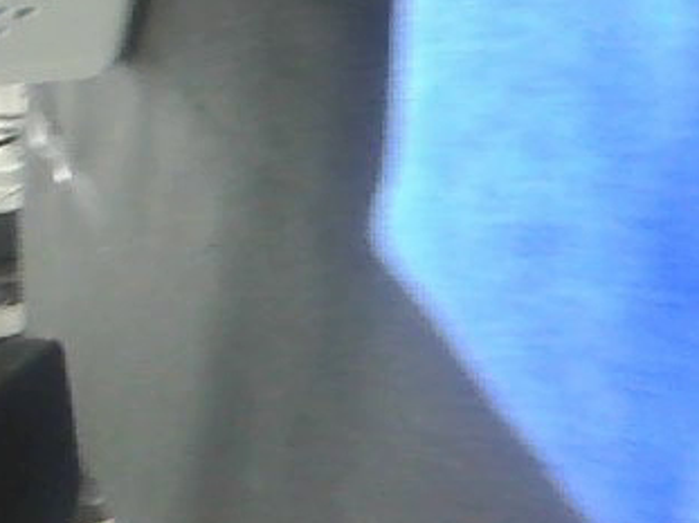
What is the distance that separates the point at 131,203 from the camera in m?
0.392

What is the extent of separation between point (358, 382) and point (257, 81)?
82mm

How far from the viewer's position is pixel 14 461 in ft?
0.367

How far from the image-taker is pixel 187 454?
15.20 inches

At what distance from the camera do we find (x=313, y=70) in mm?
266

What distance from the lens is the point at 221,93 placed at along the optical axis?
1.028ft

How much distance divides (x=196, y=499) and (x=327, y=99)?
172 mm

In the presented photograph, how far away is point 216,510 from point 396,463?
0.121 m

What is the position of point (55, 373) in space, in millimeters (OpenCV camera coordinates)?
(-29, 11, 120)

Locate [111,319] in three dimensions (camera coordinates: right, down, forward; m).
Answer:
(-0.086, 0.020, 0.433)

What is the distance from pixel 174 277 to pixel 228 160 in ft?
0.212

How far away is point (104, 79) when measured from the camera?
399 millimetres

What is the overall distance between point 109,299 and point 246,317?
12.2 centimetres

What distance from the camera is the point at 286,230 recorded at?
29.4 cm

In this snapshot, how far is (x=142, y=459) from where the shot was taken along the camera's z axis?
427 mm

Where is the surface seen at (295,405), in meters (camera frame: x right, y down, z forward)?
(-0.014, 0.037, 0.307)

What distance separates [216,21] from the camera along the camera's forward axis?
0.308m

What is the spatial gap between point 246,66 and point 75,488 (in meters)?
0.185
